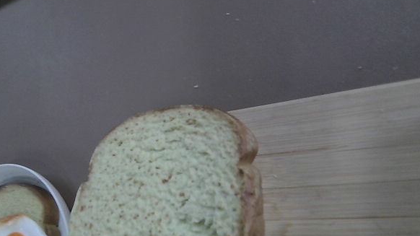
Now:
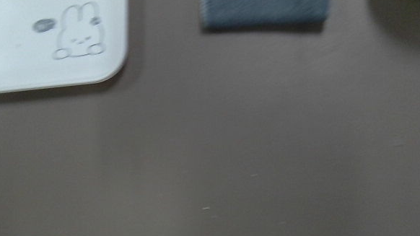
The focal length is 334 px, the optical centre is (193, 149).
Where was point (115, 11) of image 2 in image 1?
out of view
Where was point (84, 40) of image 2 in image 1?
out of view
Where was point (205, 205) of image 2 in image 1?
[223, 13]
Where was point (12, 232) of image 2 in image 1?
[54, 92]
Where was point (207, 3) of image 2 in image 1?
out of view
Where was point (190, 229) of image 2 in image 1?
[210, 42]
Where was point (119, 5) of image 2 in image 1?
out of view
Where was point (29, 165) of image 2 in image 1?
[63, 31]
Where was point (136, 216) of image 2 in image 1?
[157, 46]
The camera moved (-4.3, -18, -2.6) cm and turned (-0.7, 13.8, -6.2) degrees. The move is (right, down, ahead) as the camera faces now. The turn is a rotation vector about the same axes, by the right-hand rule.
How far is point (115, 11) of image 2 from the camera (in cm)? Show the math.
In image 1: out of view, so can't triangulate
Estimated depth: about 36.9 cm
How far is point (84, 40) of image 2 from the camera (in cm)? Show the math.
In image 1: out of view, so can't triangulate
Estimated depth: about 37.1 cm
